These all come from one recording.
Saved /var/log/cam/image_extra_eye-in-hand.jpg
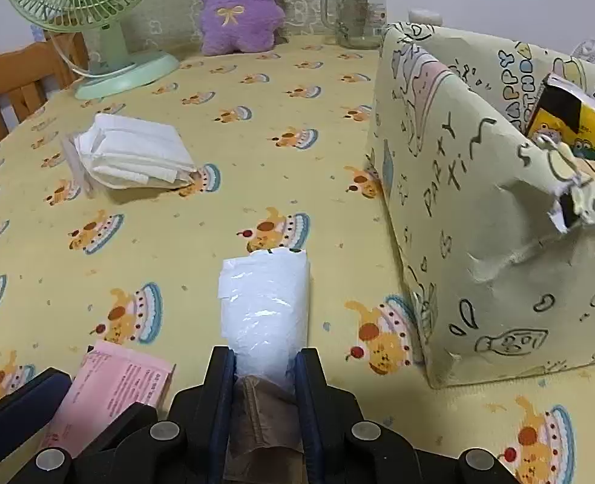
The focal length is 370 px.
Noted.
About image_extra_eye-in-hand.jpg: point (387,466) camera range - 0.065 m
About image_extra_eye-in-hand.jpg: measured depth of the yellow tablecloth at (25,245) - 0.209 m
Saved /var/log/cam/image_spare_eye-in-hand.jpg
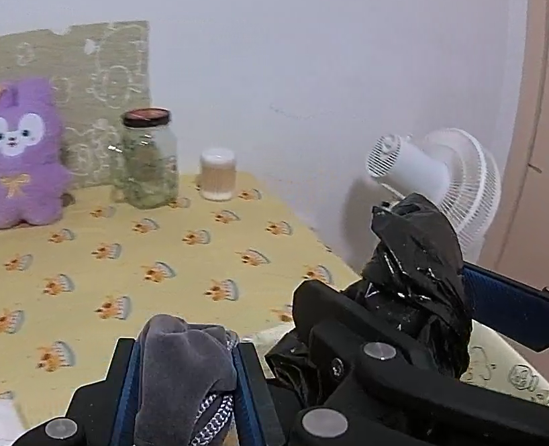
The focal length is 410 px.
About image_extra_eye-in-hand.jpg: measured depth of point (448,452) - 0.109 m
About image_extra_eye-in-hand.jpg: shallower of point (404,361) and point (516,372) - Point (516,372)
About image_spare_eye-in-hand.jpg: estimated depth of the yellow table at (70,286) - 0.419 m
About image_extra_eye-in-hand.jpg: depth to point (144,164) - 0.217 m
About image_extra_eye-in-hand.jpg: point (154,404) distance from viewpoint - 0.123 m
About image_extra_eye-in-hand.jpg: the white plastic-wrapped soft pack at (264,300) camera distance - 0.131 m
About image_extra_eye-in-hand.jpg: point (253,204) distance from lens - 0.223 m
